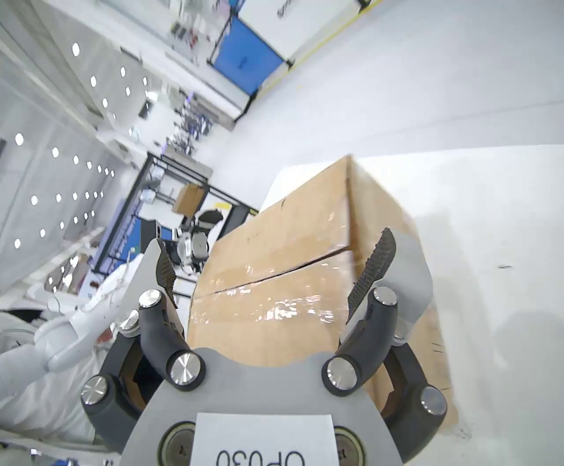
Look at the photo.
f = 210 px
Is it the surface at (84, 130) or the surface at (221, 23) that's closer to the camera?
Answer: The surface at (221, 23)
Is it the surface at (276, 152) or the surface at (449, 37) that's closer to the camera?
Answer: The surface at (449, 37)
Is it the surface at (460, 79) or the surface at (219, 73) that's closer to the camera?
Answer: The surface at (460, 79)
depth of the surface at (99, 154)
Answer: 17.4 feet
